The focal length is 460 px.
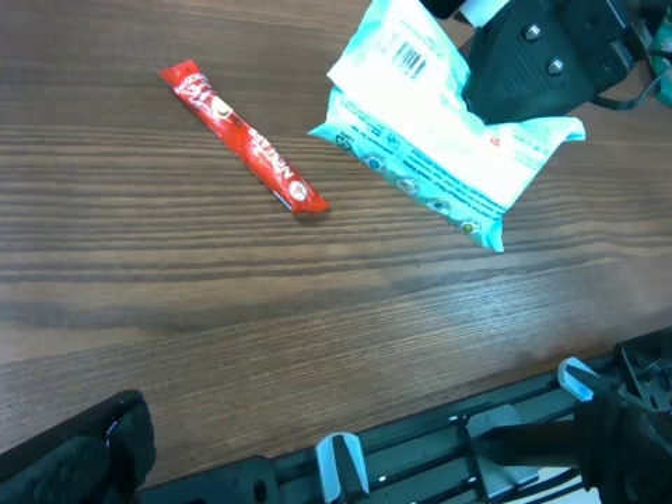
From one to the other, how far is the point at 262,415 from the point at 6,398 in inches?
5.22

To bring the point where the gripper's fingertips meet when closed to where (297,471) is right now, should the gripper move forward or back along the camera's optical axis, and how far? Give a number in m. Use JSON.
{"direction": "forward", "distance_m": 0.162}

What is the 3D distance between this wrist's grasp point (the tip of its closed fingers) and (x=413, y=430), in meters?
0.216

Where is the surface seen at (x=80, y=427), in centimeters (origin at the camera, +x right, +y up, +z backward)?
(-4.2, -2.9, -7.8)

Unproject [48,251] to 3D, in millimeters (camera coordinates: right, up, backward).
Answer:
(-170, 0, -281)

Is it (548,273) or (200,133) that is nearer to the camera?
(200,133)

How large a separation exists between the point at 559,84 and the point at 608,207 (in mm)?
313

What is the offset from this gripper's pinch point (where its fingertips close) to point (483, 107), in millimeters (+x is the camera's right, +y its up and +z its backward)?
(62, 101, -111)

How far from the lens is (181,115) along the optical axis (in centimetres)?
34.6

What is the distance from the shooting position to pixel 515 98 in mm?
214

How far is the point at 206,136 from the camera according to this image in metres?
0.346

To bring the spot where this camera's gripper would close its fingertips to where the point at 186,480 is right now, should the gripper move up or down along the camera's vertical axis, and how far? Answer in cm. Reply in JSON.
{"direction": "down", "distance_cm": 8.0}

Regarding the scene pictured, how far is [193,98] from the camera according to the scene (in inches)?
13.30

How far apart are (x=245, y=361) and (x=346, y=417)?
0.075m

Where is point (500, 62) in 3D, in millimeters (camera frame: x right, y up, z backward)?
(81, 93, -217)

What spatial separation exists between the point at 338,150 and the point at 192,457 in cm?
24.7

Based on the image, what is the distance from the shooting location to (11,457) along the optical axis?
0.068 m

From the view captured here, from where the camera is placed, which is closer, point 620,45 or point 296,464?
point 620,45

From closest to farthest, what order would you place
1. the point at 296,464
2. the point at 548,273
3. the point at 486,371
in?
1. the point at 296,464
2. the point at 486,371
3. the point at 548,273

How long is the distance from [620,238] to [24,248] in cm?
51.6

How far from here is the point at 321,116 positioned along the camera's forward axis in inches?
15.31

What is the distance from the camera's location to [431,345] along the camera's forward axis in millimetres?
337

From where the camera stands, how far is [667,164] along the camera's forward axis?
0.548m

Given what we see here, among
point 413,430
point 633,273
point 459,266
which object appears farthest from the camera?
point 633,273

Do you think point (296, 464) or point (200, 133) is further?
point (200, 133)

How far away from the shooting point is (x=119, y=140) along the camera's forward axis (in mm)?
322

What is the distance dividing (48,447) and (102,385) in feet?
0.705
